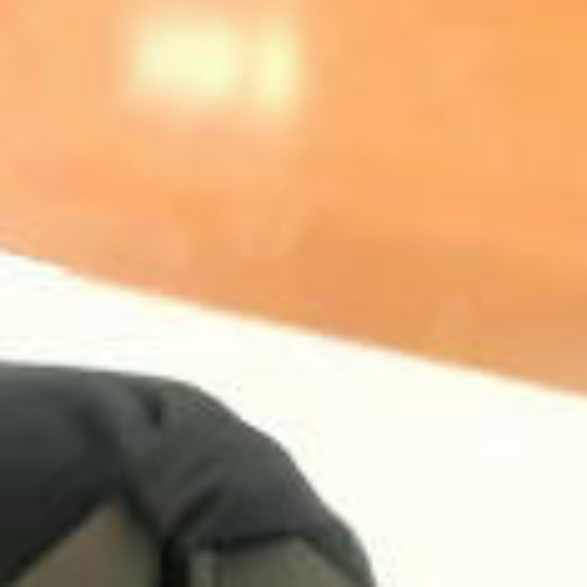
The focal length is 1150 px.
> From the camera, how far is pixel (333, 393), in cm? Number only.
79.5
> quick q: pixel (328, 353) under 60 centimeters from the cam?
No.
> How far into the scene is pixel (353, 494), counting from the camera, in cm? Number only.
75.3
> Camera distance of pixel (408, 569), in cm? Number only.
72.4
> Find the depth of pixel (353, 358). In cm, please. Number only.
81.1
